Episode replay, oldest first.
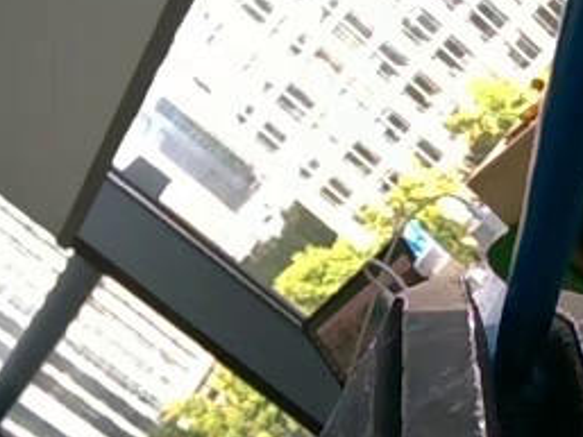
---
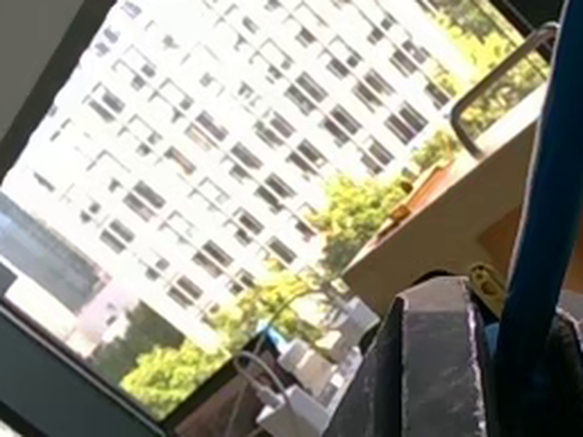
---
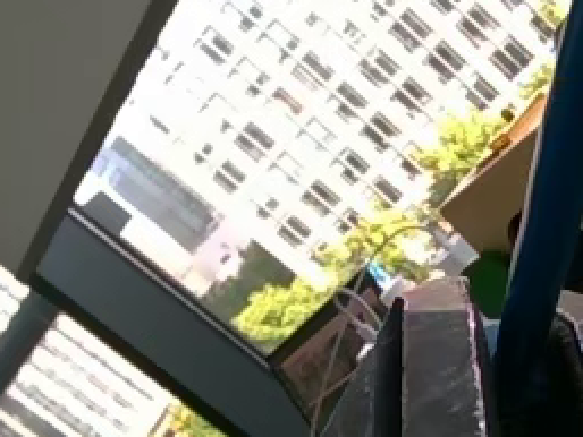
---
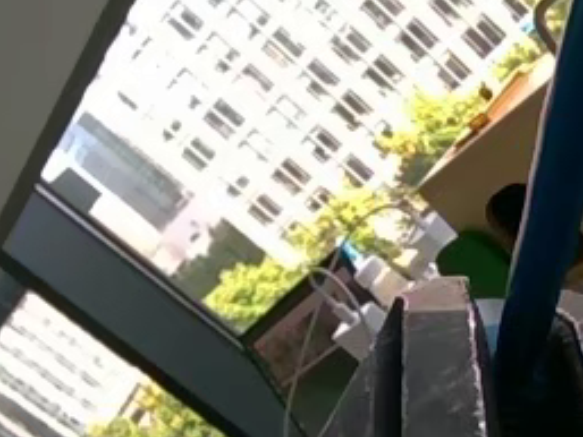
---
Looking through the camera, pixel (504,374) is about 0.088 m away.
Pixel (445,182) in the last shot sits 0.510 m from the camera.
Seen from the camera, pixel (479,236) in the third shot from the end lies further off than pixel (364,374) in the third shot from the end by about 0.431 m.
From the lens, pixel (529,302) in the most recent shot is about 0.083 m away.
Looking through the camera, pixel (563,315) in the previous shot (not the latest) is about 0.089 m away.
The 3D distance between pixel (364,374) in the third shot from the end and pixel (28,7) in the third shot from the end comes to 1.103 m.
